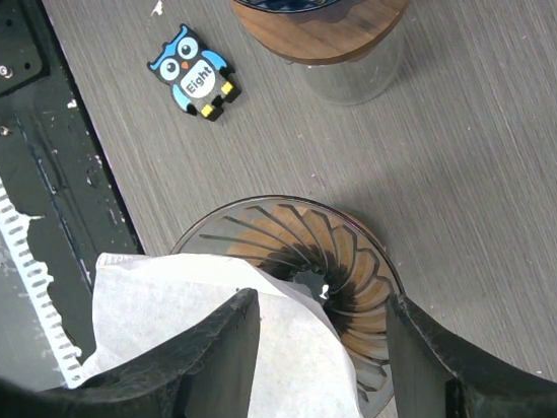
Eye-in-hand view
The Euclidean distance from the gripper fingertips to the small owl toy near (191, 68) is 29.1 centimetres.
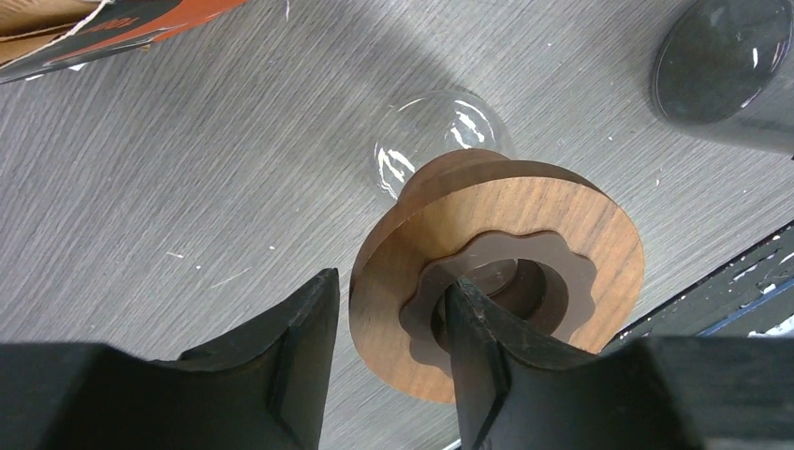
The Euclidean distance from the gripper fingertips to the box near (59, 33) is 11.4 centimetres.
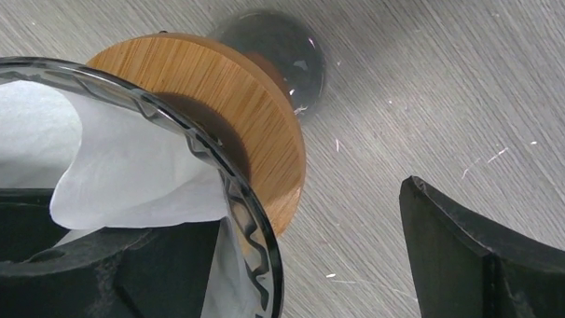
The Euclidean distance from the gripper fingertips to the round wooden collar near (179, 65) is 6.3 centimetres.
